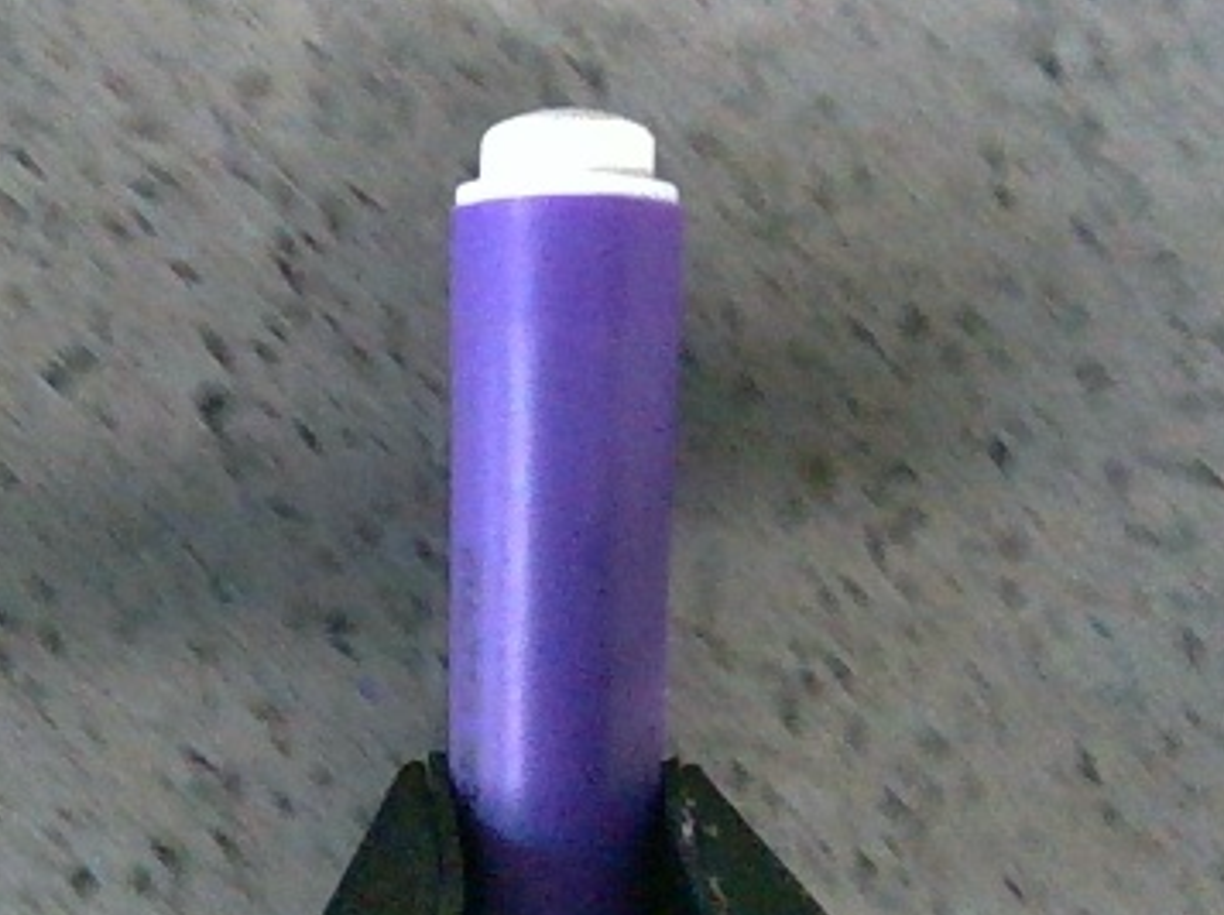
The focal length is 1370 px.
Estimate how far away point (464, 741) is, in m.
0.092
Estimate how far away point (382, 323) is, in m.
0.103
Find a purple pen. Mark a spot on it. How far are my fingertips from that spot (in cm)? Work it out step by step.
Where the fingertips would meet: pixel (534, 819), depth ≈ 10.2 cm
Purple pen: pixel (564, 217), depth ≈ 8.4 cm
Forward = object depth - fingertip depth = 8.4 - 10.2 = -1.8 cm
Right of the fingertips ≈ 0.0 cm
Down from the fingertips ≈ -4.1 cm
Straight-line distance = √(forward² + right² + down²) = √((-1.8)² + 0.0² + (-4.1)²) = 4.5 cm
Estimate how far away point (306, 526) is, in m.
0.104
